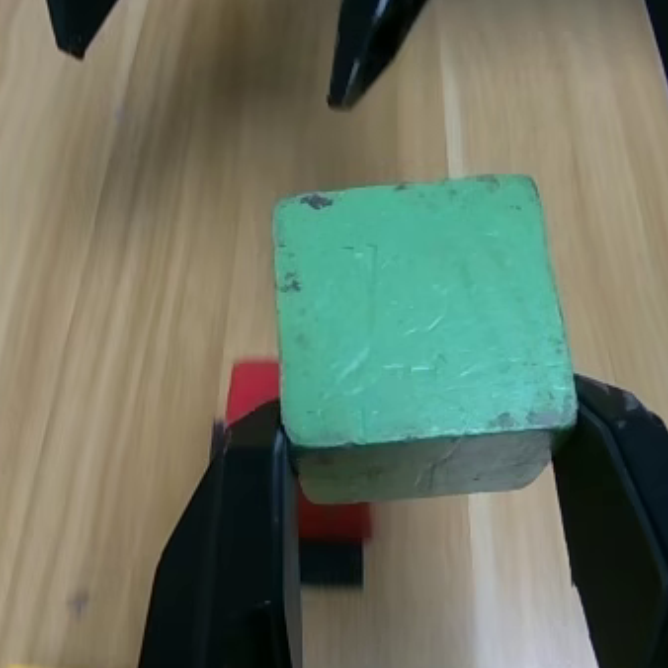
To nest the matte green cube at x=425, y=364 onto the red block at x=253, y=378, which horizontal direction must the matte green cube at x=425, y=364 move as the camera sees it: right or left? left
Which way would a fan aimed from the matte green cube at x=425, y=364 at the red block at x=253, y=378 push the air, left or right as seen by the camera? left
If a lamp at the camera lit two equally pale objects, which would get less light, the matte green cube at x=425, y=364 or the red block at x=253, y=378? the red block
